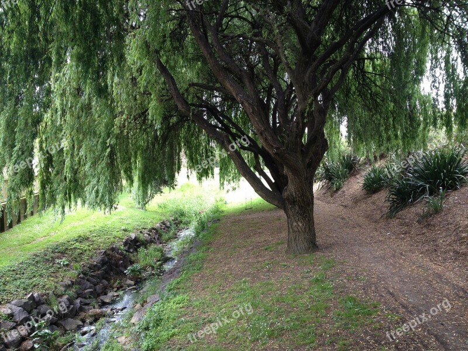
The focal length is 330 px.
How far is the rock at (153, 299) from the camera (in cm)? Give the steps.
Edge pixels: (146, 302), (159, 295)
Physical size ≈ 28.5 cm
Size in pixels = √((159 − 146)² + (302 − 295)²) = 15 px
Depth = focal length × physical size ÷ size in pixels = 330 × 28.5 ÷ 15 = 627.0 cm
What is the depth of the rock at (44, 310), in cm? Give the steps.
Edge pixels: (39, 313), (50, 306)
Physical size ≈ 25.8 cm
Size in pixels = √((50 − 39)² + (313 − 306)²) = 13 px
Depth = focal length × physical size ÷ size in pixels = 330 × 25.8 ÷ 13 = 654.9 cm
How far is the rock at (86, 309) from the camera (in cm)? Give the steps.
Edge pixels: (78, 308), (92, 308)
Physical size ≈ 31.1 cm
Size in pixels = 92 − 78 = 14 px
Depth = focal length × physical size ÷ size in pixels = 330 × 31.1 ÷ 14 = 733.1 cm
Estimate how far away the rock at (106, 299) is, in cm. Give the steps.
Edge pixels: (98, 298), (113, 298)
Physical size ≈ 37.5 cm
Size in pixels = 113 − 98 = 15 px
Depth = focal length × physical size ÷ size in pixels = 330 × 37.5 ÷ 15 = 825.0 cm
